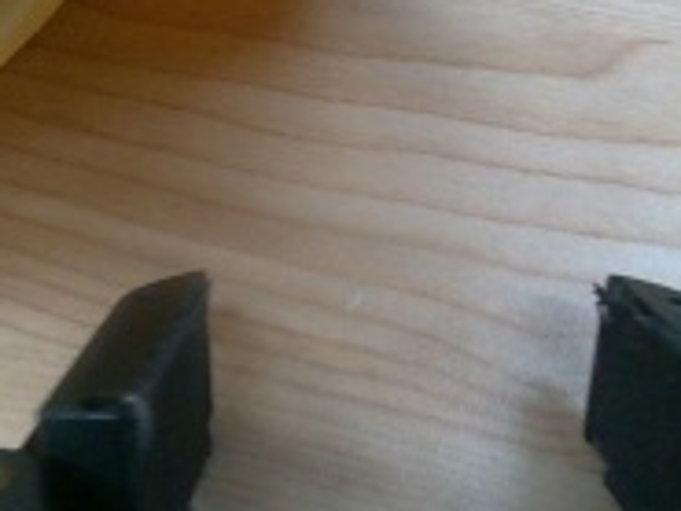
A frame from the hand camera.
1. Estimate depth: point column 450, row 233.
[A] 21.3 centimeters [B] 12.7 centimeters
[B]
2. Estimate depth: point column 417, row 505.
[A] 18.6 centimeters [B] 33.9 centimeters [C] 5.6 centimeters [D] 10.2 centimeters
[D]
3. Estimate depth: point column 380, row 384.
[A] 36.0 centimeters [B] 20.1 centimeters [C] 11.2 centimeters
[C]
